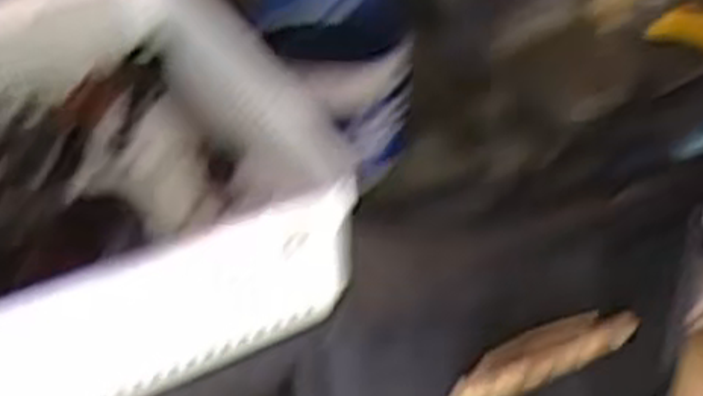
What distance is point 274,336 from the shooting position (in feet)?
1.897

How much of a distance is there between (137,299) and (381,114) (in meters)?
0.221

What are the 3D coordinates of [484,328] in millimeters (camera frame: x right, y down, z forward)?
(90, 88, 741)

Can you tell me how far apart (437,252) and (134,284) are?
223 millimetres

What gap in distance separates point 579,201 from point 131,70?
33.7 cm

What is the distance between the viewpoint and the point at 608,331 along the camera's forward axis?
75.7 cm

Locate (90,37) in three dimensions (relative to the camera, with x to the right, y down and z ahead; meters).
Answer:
(-0.187, -0.115, 0.765)

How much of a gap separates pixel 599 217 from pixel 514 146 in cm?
7.2

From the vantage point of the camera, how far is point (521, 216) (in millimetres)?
693

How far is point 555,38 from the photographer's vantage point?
869 mm

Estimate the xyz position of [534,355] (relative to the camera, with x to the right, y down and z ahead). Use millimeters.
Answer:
(123, 107, 743)

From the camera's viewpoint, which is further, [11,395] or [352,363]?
[352,363]

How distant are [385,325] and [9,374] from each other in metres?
0.261

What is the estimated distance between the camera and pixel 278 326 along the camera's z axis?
0.577 meters

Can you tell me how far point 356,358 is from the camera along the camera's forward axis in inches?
27.66

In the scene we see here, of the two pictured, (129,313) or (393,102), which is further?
(393,102)

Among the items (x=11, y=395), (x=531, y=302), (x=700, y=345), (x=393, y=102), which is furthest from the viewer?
(x=700, y=345)

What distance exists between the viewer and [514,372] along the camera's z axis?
73.0 centimetres

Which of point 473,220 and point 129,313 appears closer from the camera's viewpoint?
point 129,313

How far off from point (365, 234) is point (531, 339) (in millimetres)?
164

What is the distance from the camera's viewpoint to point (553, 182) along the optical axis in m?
0.711

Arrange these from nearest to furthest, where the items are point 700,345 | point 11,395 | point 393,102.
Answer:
point 11,395
point 393,102
point 700,345

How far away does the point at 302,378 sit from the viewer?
682 mm
